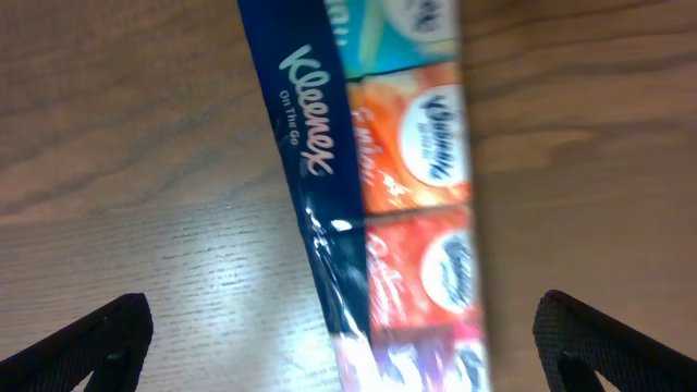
The surface at 516,150 is how far from the camera, in inches? Round it.
7 in or so.

Say the depth of the surface at 583,29. (Unit: inches) Round it.
Estimated at 7 in.

20 in: is the surface at 44,328 farther than that from the camera?
no

Estimate the distance from the camera to the surface at 670,57. (Unit: inches) Round it.
I'd say 7 in.

Determine whether the surface at 267,145 is positioned at a distance of less than 4 in from the camera.
no

Is the separation between the surface at 591,328 and the camera under 2 in?
no

How far from the camera would you say the surface at 466,96 is, in inches? Round it.
7 in from the camera.

